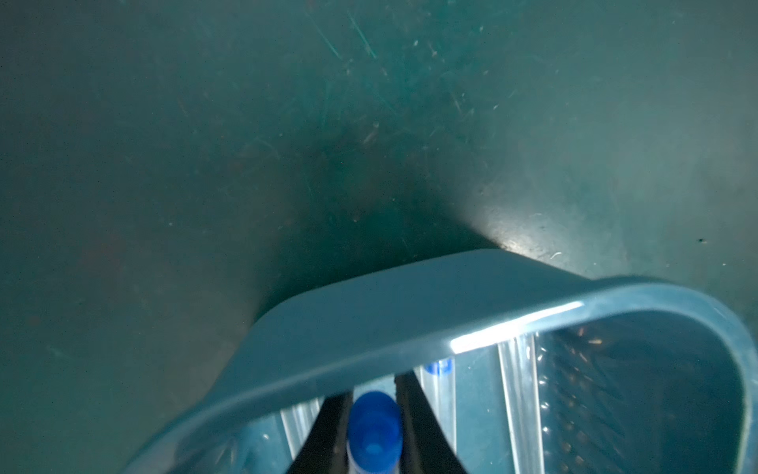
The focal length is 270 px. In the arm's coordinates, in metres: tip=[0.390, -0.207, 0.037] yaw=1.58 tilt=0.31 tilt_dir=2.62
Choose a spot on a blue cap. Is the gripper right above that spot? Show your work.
Blue cap: at (375, 423)
Spot straight below the gripper: (375, 378)
Offset right in the picture ~ -0.004 m
Offset up in the picture ~ 0.004 m
Picture right, in the arm's axes = (cos(yaw), sin(yaw)) = (cos(1.58), sin(1.58)) = (-0.009, 1.000)
Picture up, in the arm's axes = (-sin(yaw), cos(yaw)) = (-1.000, -0.009)
Move = offset right * picture right + offset up * picture up = -0.004 * (-0.009, 1.000) + 0.004 * (-1.000, -0.009) = (-0.004, -0.004) m
Target = tip + move = (0.390, -0.207) + (-0.004, -0.004) = (0.386, -0.211) m
Length of the move = sqrt((-0.004)**2 + (-0.004)**2) = 0.006 m
Lined up (within 0.02 m)? 0.006 < 0.02, so yes
